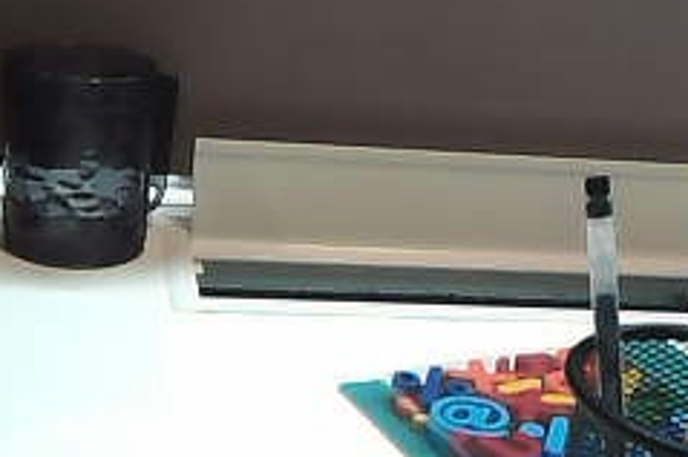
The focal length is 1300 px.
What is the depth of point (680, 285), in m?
0.730
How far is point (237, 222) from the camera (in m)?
0.719
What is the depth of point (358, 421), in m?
0.539
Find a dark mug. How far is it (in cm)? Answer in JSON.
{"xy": [90, 113], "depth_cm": 63.7}
